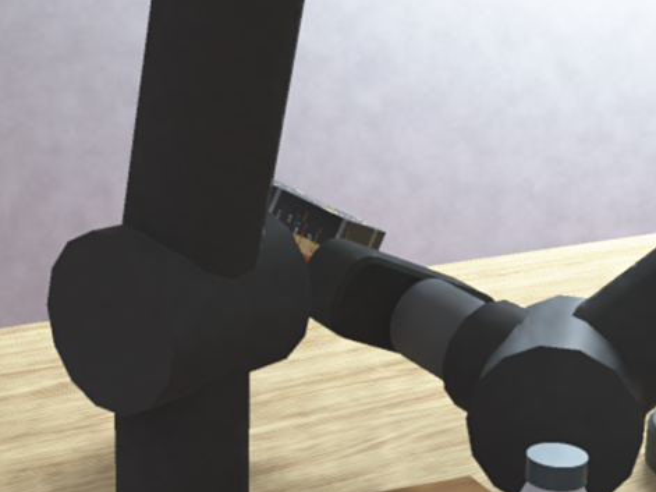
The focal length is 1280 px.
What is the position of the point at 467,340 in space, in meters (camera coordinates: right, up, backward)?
(0.087, -0.059, -0.802)

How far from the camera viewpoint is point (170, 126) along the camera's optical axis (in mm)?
591

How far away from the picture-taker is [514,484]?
2.443 ft

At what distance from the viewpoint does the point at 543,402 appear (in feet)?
2.390

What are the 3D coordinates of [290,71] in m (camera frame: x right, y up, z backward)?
(-0.018, 0.082, -0.608)

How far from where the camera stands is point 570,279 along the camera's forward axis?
1461mm

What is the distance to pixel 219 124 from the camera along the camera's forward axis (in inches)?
23.11

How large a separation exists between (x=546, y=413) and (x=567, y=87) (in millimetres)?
2206

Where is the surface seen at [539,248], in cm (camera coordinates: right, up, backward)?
(48.7, -0.6, -293.7)

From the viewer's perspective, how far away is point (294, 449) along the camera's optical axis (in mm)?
966

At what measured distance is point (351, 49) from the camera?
2806 mm

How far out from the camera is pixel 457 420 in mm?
1030

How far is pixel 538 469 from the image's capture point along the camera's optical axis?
620 mm
